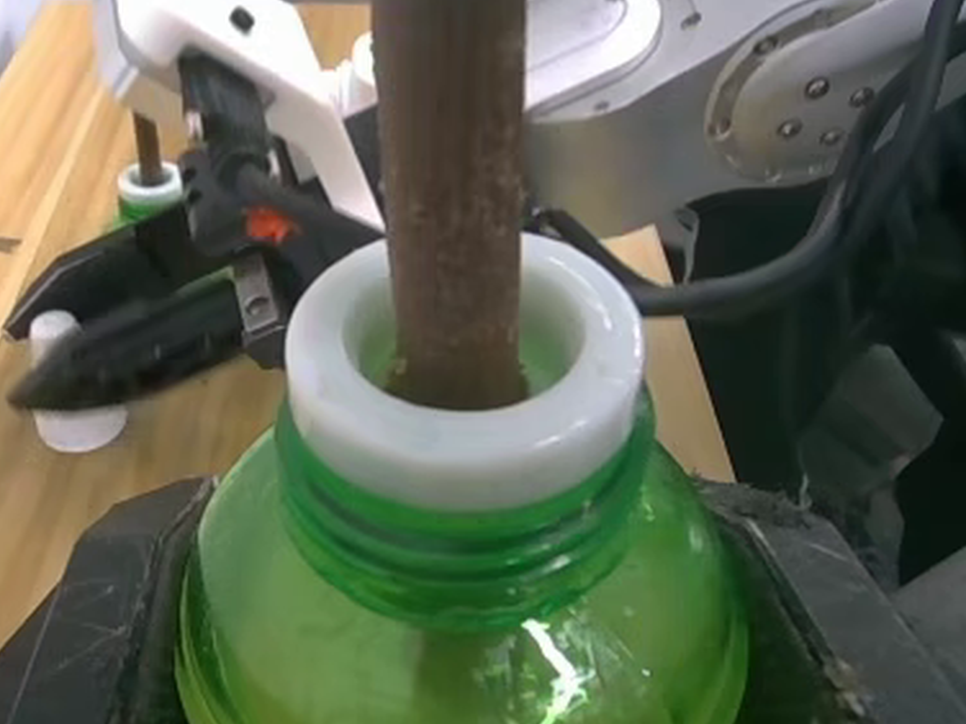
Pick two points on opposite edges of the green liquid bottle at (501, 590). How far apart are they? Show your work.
Physical size ≈ 4.0 cm
Edge pixels: (186, 705), (705, 516)
Apparent size = √((705 - 186)² + (705 - 516)²) = 552 px
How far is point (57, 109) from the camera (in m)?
0.464
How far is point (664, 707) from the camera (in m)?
0.067
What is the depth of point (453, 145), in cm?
5.5
